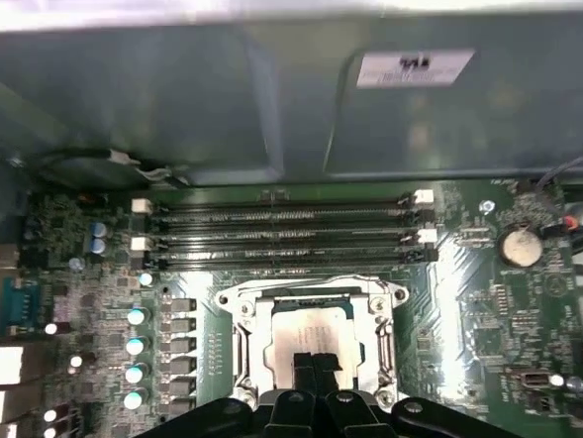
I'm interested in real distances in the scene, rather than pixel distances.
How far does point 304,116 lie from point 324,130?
1.5 cm

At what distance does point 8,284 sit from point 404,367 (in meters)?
0.21

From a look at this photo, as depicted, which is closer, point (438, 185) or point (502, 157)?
point (502, 157)

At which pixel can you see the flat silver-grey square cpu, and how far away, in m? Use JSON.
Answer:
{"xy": [306, 338], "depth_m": 0.200}

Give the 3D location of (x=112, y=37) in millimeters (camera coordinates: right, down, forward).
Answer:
(-47, -47, 101)

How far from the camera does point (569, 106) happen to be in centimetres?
14.2

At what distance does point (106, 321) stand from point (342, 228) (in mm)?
139

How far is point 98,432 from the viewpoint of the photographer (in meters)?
0.20

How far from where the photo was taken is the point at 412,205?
0.21 meters

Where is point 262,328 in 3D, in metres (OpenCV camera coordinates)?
(-0.015, 0.057, 0.203)

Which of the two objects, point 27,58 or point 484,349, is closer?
point 27,58

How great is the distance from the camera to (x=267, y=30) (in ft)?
0.32

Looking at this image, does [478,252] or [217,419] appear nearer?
[217,419]

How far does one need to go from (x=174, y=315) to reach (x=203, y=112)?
0.384 feet

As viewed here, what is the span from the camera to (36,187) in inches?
8.35

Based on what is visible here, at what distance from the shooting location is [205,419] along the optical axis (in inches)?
4.15

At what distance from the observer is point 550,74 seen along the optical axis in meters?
0.12

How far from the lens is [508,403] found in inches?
7.93
